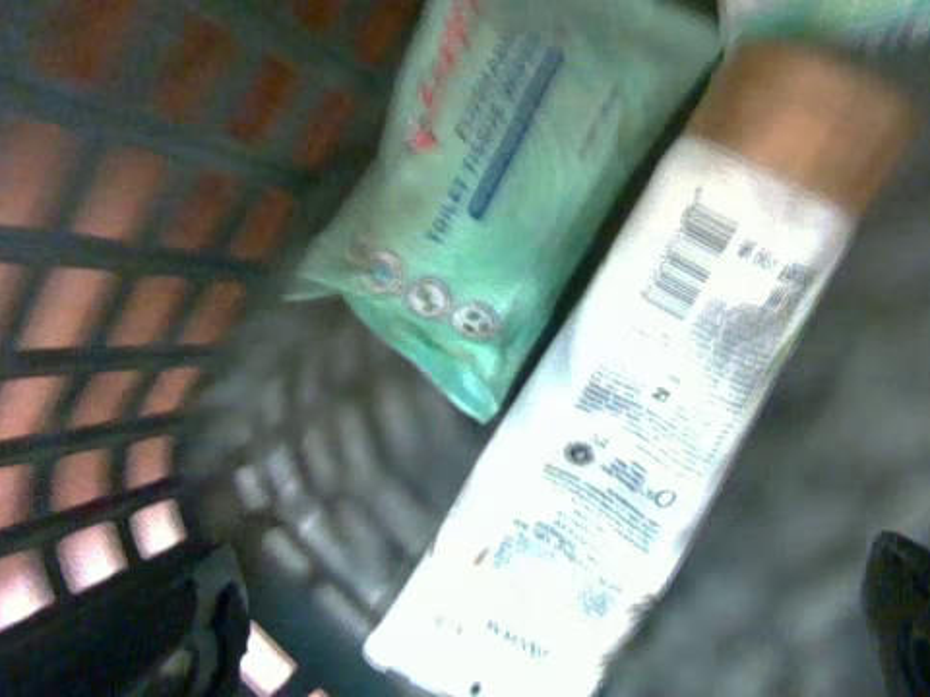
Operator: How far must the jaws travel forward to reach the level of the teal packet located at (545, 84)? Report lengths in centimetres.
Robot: Roughly 11.3 cm ahead of the tips.
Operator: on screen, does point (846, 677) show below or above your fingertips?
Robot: Point (846, 677) appears below the fingertips in the photo.
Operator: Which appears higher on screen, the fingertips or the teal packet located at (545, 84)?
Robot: The teal packet located at (545, 84) is higher in the frame.
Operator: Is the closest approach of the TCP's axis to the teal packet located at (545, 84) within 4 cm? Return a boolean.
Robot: false
